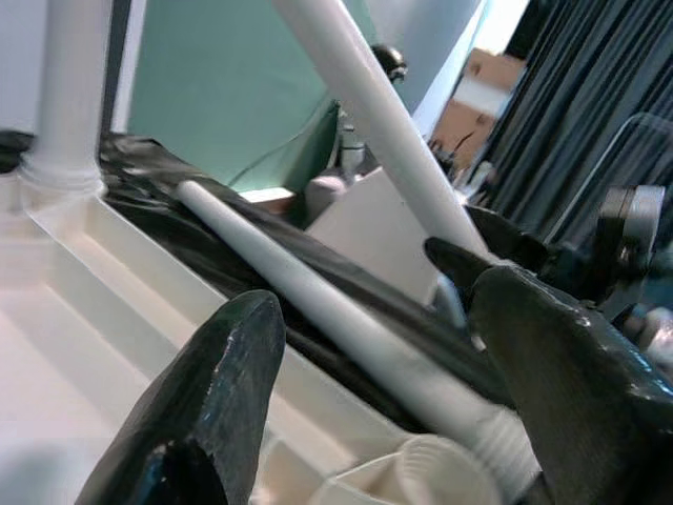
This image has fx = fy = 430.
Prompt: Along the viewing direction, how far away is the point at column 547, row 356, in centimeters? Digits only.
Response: 7.5

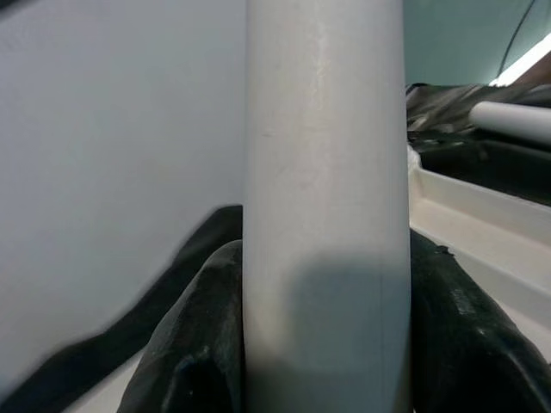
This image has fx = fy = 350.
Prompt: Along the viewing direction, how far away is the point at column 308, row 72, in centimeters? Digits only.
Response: 6.5

